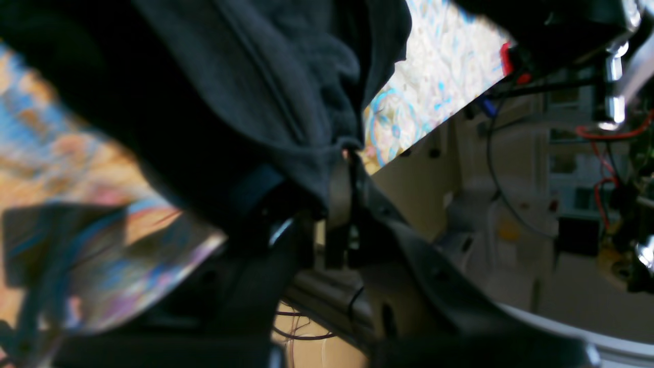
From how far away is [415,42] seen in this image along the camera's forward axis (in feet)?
1.00

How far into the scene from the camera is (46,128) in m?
0.12

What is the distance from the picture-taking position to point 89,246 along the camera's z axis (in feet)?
0.42

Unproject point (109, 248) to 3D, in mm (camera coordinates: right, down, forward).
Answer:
(-109, 30, 134)

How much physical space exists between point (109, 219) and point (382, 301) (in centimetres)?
13.4

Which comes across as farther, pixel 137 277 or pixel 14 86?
pixel 137 277

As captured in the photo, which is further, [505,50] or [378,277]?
[505,50]

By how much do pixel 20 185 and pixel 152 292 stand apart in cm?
7.4

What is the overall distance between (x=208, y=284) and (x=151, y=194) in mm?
108

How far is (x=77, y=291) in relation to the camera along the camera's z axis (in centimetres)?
12.6

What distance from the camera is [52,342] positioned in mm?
120

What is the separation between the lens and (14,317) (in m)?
0.11

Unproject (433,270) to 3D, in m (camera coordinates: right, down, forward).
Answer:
(0.024, 0.020, 0.067)

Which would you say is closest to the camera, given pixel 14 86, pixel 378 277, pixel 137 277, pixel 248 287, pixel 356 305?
pixel 248 287

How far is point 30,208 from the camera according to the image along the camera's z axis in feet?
0.38

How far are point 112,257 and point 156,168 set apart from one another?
0.05 m

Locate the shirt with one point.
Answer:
(245,92)

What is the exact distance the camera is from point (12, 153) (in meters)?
0.11
